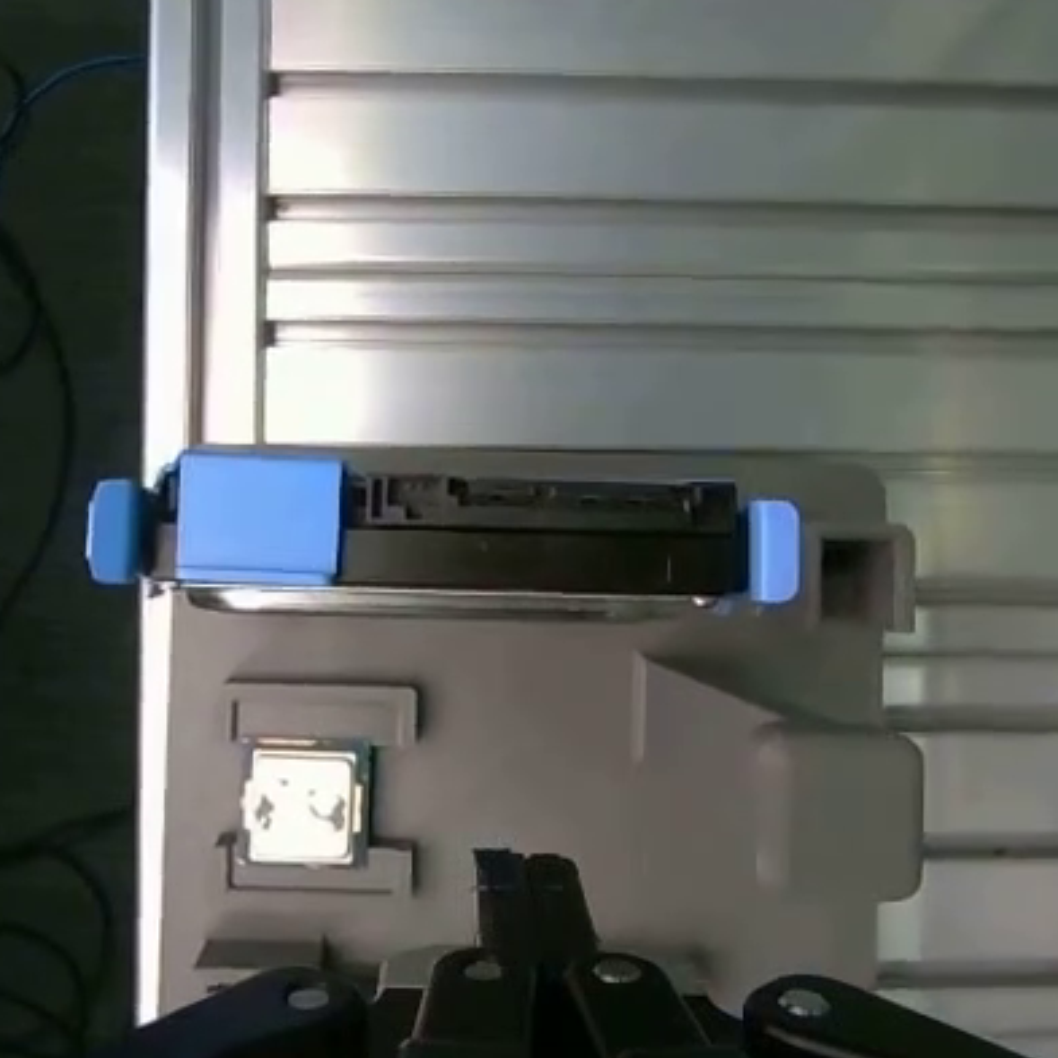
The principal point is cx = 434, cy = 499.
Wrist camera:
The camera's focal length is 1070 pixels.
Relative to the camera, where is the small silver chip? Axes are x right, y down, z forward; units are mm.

(-37, 85, 306)

